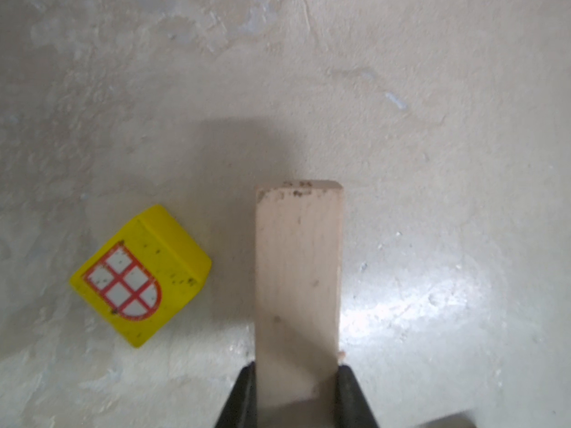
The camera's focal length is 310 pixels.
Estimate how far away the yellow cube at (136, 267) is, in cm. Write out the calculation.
True span ≈ 2.9 cm
Opposite edges: (110, 239), (178, 311)
Apparent span = sqrt((178 - 110)^2 + (311 - 239)^2) = 99 px
Distance from the camera = focal length * true span / apparent span = 310 * 2.9 / 99 = 9.1 cm
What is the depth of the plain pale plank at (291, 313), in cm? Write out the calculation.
True span ≈ 2.3 cm
Opposite edges: (255, 313), (338, 314)
Apparent span = sqrt((338 - 255)^2 + (314 - 313)^2) = 83 px
Distance from the camera = focal length * true span / apparent span = 310 * 2.3 / 83 = 8.6 cm
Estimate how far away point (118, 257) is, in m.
0.091
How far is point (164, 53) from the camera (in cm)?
10.5
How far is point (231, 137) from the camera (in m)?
0.110
